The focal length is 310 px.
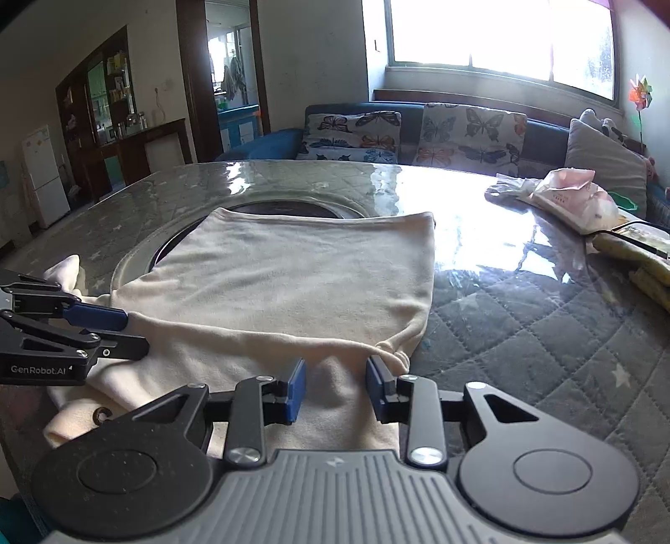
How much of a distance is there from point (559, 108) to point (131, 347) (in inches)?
110.87

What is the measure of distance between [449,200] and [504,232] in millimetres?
105

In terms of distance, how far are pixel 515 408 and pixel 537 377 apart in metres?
0.126

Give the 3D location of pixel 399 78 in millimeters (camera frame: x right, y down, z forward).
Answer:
(522, -1694, 2048)

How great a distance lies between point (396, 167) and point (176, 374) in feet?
1.675

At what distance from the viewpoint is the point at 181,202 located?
49.2 cm

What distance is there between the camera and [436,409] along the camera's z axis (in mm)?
75

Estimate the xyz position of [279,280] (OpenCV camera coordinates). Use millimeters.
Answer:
(-48, -8, 269)

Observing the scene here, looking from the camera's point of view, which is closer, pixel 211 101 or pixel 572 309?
pixel 572 309

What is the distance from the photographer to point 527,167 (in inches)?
56.84

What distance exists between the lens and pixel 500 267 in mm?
265

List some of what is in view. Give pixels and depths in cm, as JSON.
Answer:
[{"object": "table", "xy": [524, 335], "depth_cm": 19.4}]

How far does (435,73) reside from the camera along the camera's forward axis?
6.328 ft

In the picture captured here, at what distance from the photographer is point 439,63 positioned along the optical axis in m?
1.961

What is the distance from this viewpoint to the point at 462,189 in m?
0.441

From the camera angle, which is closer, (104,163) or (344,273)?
(344,273)

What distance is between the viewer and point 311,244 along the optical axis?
31.9cm

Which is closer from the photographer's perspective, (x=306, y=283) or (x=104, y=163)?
(x=306, y=283)
